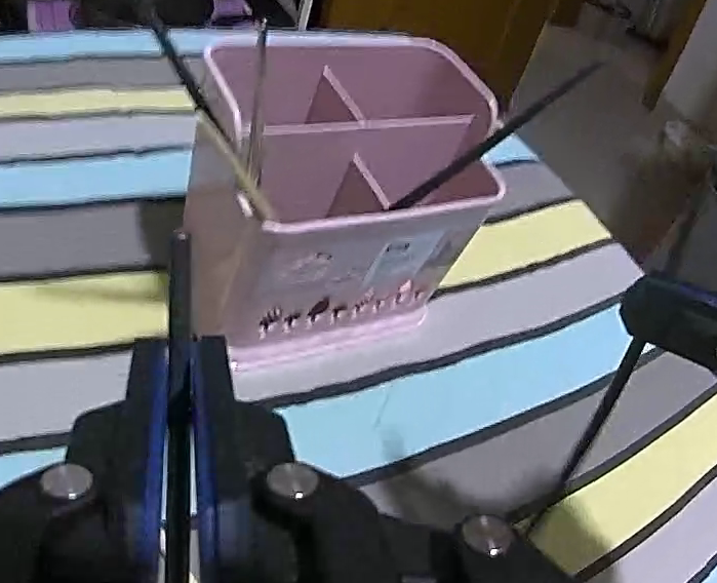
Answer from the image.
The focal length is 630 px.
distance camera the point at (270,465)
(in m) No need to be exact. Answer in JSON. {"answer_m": 0.09}
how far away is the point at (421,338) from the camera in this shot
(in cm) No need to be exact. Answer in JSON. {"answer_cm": 38}
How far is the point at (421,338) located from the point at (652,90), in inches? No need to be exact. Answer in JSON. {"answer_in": 113}
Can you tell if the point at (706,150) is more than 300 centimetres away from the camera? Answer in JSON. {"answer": false}
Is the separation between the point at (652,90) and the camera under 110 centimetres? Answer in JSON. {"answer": false}
